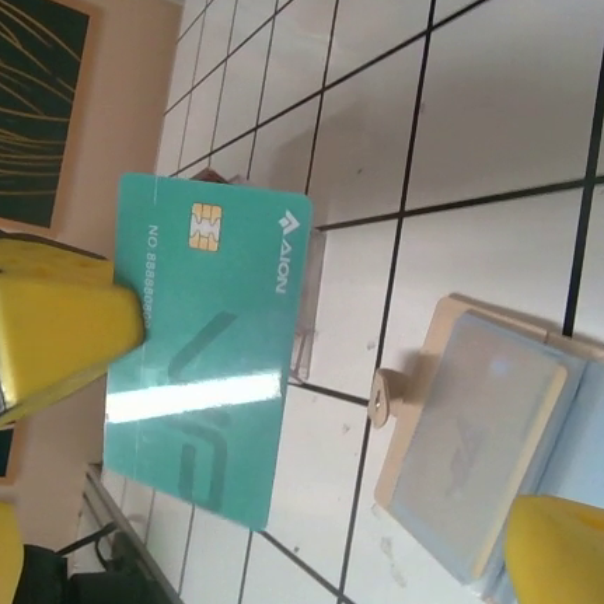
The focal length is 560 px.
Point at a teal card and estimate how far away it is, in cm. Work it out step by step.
Pixel: (210, 254)
Edge pixels: (173, 494), (218, 184)
Apparent size = sqrt((218 - 173)**2 + (494 - 184)**2) = 313 px
Real size ~ 8.2 cm
Depth = focal length * real size / apparent size = 560 * 8.2 / 313 = 14.7 cm
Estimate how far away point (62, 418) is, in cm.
77.0
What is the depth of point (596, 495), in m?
0.174
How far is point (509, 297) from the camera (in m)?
0.222
